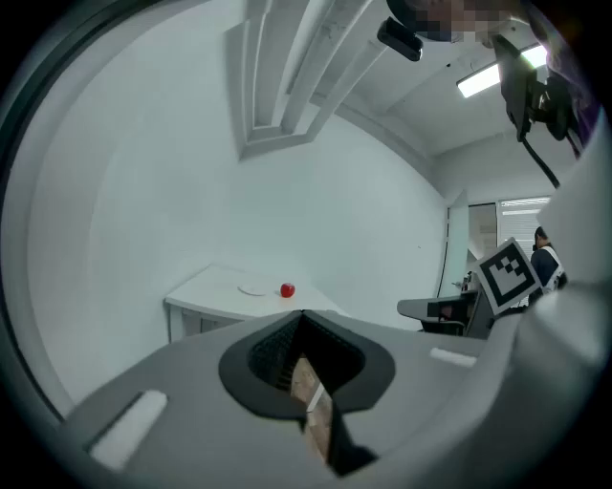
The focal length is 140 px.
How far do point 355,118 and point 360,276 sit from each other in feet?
6.377

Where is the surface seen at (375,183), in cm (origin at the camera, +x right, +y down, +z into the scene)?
(73.5, -64.1, 139.6)

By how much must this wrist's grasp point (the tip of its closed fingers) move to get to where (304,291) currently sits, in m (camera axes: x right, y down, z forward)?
(-0.021, 0.264, 0.808)

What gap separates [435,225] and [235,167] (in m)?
2.756

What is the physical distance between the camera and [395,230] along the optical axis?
4.906ft

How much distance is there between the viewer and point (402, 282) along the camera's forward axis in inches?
61.07

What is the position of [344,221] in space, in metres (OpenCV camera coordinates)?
(0.341, -0.202, 1.259)

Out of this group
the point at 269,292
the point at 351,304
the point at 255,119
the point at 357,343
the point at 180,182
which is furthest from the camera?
the point at 351,304

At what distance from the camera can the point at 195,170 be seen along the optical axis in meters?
0.443

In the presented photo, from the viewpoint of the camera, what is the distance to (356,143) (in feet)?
4.340

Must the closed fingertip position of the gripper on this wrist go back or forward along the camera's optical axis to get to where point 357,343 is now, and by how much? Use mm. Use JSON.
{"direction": "back", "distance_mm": 48}

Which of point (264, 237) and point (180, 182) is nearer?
point (180, 182)

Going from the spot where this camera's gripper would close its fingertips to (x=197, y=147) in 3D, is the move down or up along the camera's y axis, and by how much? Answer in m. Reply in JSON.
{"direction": "up", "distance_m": 0.407}

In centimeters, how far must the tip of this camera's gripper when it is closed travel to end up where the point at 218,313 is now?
49.7

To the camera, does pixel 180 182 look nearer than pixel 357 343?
No

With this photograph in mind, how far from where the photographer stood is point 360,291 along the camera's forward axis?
1.333 m

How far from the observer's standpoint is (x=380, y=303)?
142.7 cm

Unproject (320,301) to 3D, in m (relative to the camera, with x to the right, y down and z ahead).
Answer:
(0.084, 0.344, 0.819)

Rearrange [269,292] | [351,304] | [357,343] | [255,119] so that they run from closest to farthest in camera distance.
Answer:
[357,343], [269,292], [255,119], [351,304]

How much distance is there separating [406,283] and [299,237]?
150.8 centimetres

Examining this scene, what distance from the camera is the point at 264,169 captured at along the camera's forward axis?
3.377ft

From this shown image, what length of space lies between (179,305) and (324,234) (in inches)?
41.29

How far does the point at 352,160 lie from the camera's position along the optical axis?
1300mm

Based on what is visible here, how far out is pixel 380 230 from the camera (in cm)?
140.8

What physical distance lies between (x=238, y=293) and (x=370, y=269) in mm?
1217

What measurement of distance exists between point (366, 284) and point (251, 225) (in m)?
1.192
